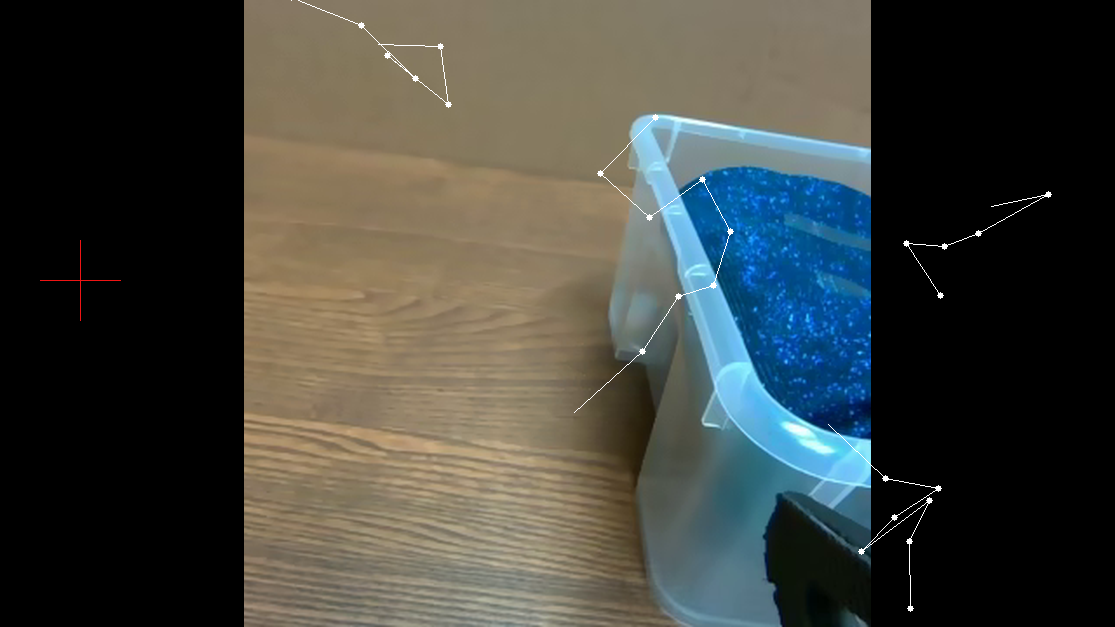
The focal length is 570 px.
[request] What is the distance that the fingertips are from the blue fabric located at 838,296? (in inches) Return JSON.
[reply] {"estimate_in": 7.6}
